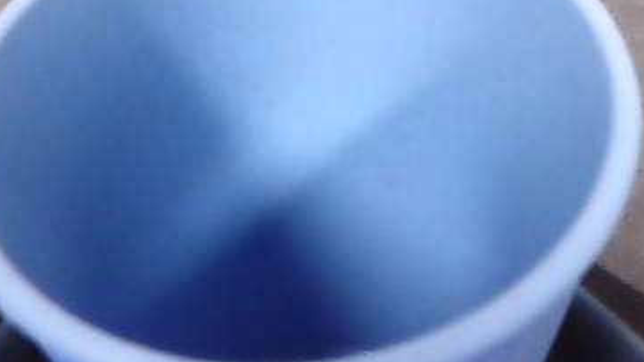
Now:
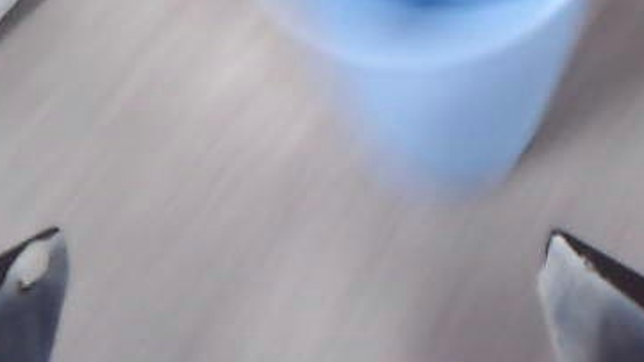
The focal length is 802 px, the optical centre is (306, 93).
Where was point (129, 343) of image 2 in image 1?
out of view
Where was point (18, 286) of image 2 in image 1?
on the gripper
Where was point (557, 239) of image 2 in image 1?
on the gripper
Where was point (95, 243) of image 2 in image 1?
out of view
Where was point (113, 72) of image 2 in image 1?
hidden
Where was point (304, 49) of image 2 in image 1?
hidden
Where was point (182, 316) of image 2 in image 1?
out of view
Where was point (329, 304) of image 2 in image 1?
out of view
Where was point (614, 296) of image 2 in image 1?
on the gripper
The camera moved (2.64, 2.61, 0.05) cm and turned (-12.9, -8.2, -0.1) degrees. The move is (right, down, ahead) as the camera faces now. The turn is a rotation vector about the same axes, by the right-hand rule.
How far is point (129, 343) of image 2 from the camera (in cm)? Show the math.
Match in image 1: out of view, so can't triangulate
Estimated depth: about 25.5 cm
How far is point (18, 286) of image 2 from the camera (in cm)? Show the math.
Match in image 1: it moves with the camera, so can't triangulate
Estimated depth: about 11.0 cm
